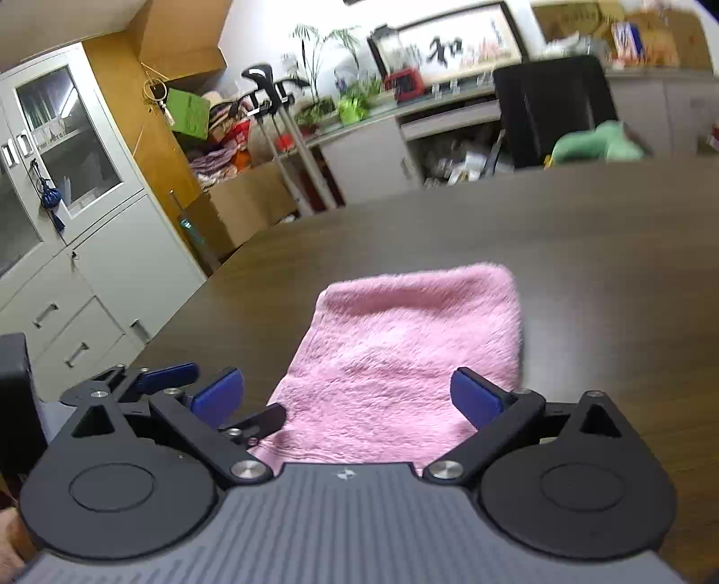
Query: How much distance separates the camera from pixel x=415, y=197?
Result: The depth is 492 millimetres.
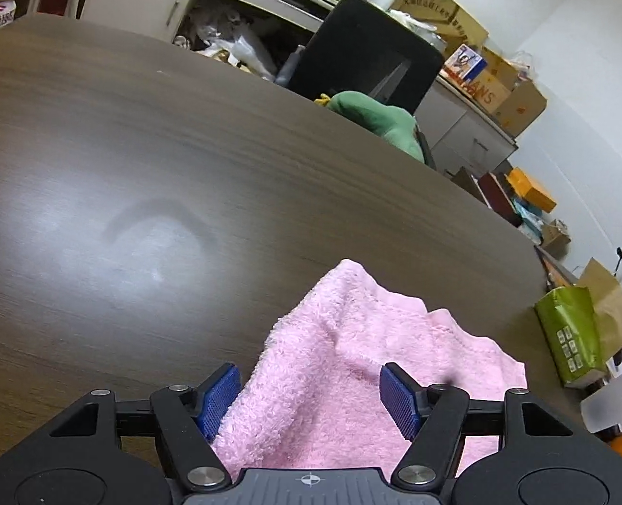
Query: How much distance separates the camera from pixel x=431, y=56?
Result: The depth is 1087 millimetres.
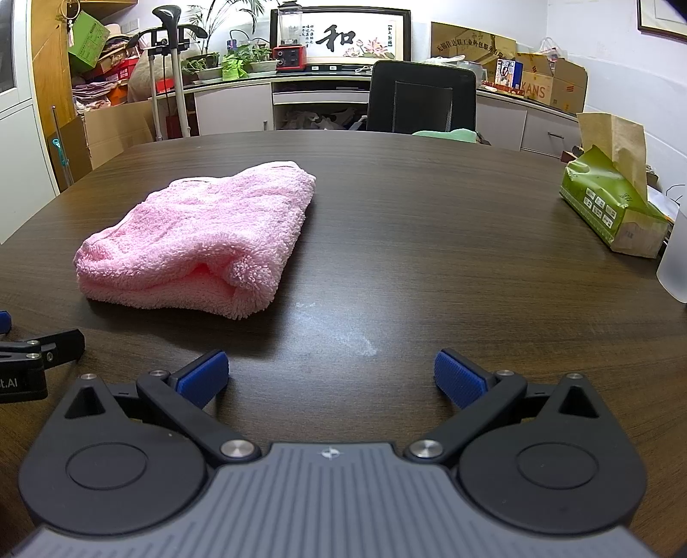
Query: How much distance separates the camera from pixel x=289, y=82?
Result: The depth is 1333 millimetres.
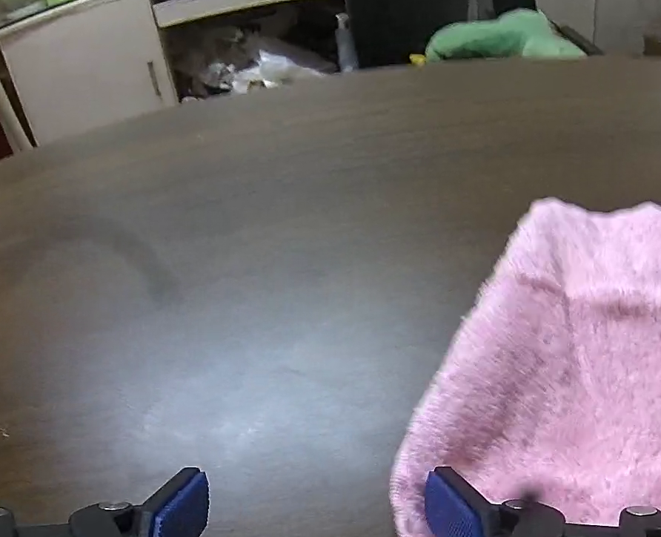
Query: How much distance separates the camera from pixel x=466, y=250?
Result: The depth is 273 millimetres.
